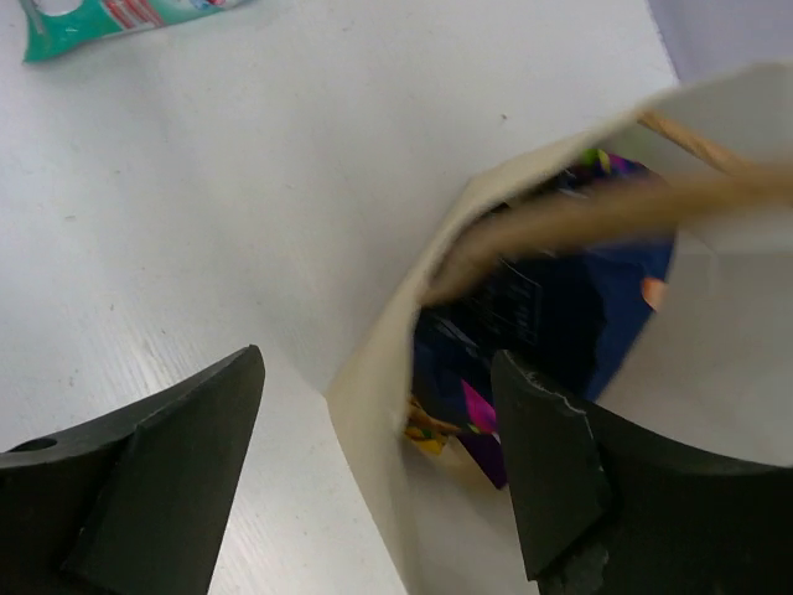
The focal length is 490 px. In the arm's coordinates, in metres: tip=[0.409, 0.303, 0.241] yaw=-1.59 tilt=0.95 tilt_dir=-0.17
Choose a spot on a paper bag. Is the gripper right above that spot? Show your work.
Paper bag: at (714, 350)
Going straight down, the gripper lands at: (326, 341)
Offset right in the image ≈ 0.195 m
Offset up in the image ≈ 0.000 m
Image right, in the arm's axes = (cos(yaw), sin(yaw)) = (cos(-1.59), sin(-1.59)) = (-0.019, -1.000)
Image up, in the arm's axes = (-sin(yaw), cos(yaw)) = (1.000, -0.019)
Move = offset right × image right + offset up × image up = 0.195 × (-0.019, -1.000) + 0.000 × (1.000, -0.019) = (-0.004, -0.195) m
New position = tip + move = (0.409, 0.303) + (-0.004, -0.195) = (0.405, 0.108) m
Distance to move = √((-0.004)² + (-0.195)²) = 0.195 m
Lined up (within 0.02 m)? 0.195 ≥ 0.02, so no
